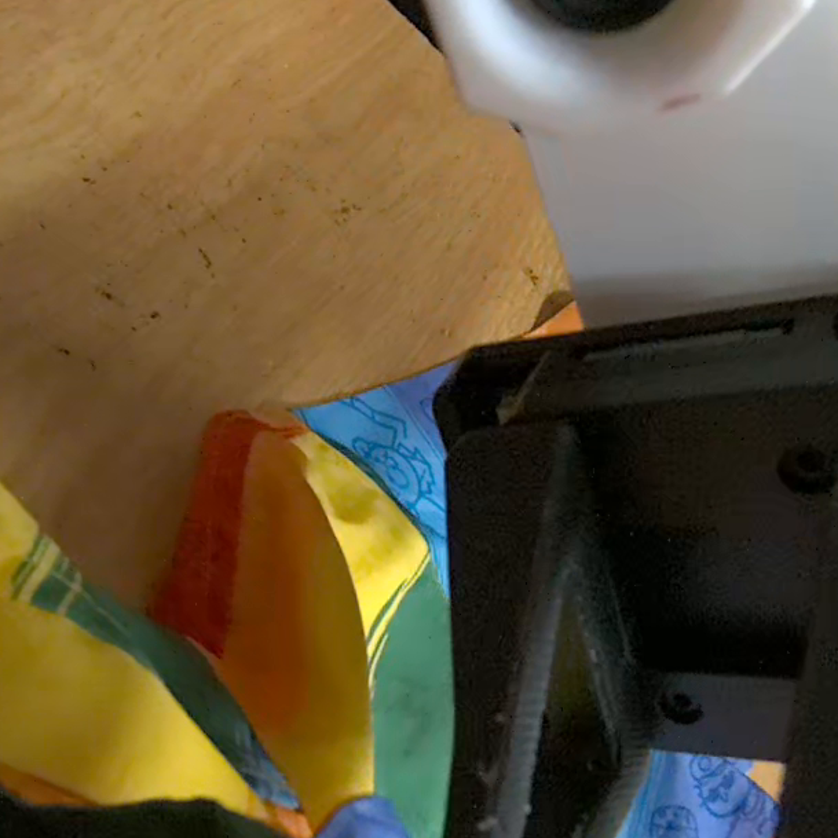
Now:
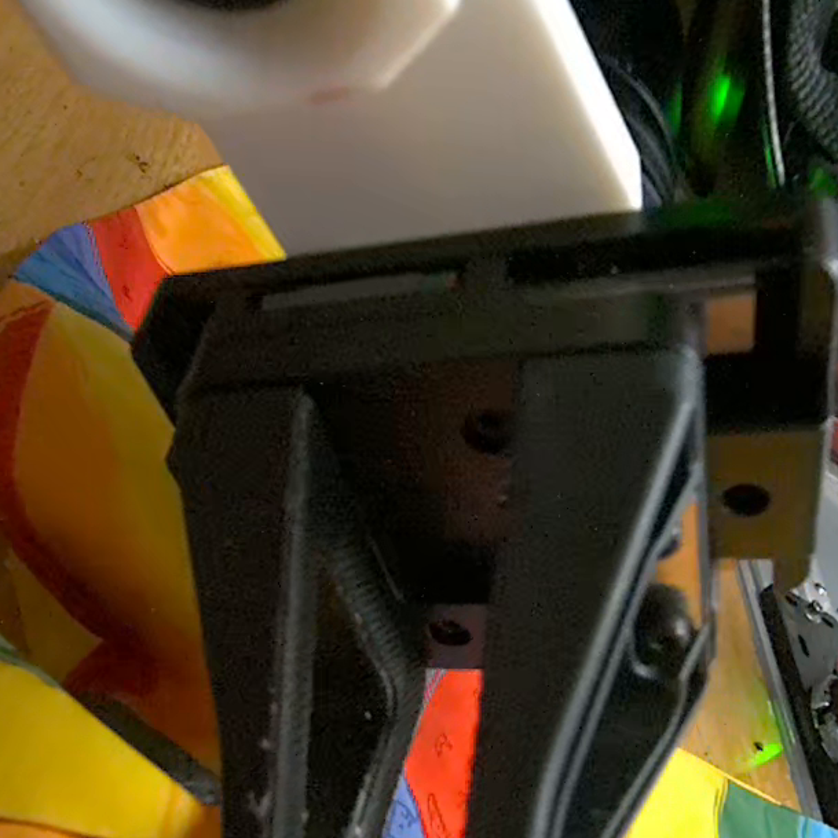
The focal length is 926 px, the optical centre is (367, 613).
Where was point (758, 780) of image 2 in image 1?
out of view
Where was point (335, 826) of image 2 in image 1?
moved
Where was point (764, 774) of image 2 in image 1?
out of view
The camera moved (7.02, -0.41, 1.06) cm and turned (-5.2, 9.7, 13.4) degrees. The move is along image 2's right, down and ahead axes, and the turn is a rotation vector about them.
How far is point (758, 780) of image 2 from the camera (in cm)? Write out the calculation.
Match in image 1: out of view, so can't triangulate
Depth ≈ 47.2 cm
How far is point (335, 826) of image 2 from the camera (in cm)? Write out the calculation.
Match in image 1: it moved, so can't triangulate
Depth ≈ 13.0 cm
